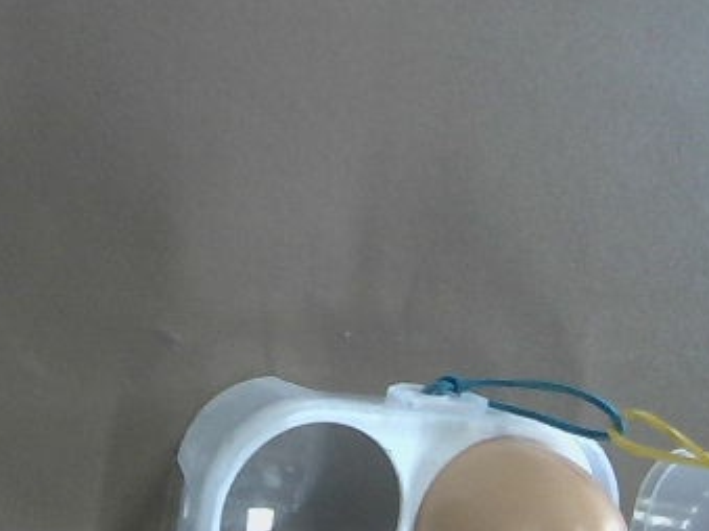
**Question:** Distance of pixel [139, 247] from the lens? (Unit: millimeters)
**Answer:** 226 mm.

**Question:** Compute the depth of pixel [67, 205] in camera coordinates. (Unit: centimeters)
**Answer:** 21.9 cm.

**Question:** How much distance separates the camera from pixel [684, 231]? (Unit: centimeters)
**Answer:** 28.8 cm.

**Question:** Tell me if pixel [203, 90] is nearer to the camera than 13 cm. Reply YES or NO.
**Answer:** NO.

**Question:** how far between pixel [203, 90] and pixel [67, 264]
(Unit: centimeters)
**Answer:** 5.2 cm.

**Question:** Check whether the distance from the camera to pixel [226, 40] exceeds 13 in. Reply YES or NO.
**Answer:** NO.

